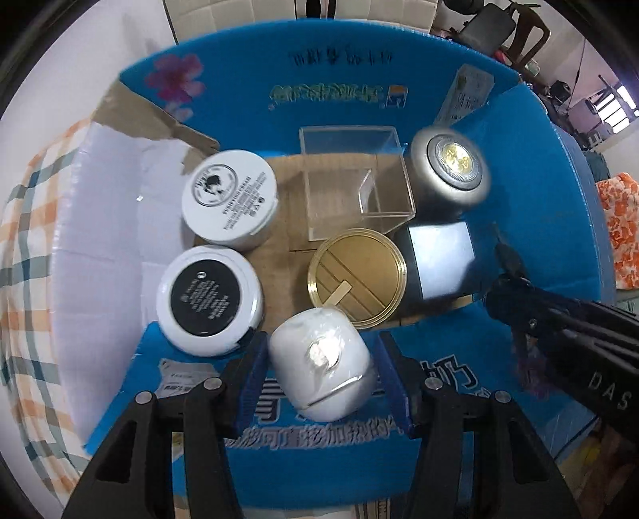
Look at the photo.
I wonder if the white rounded pod at (322, 361) is further away from the camera than the gold tin at (356, 276).
Answer:
no
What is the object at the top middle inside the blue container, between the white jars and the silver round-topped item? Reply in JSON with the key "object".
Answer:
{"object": "clear plastic box"}
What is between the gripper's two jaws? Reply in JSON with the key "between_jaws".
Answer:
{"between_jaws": "white rounded object"}
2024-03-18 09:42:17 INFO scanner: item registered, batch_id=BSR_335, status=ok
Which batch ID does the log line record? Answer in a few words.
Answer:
BSR_335
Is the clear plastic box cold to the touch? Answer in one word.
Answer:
Unknown
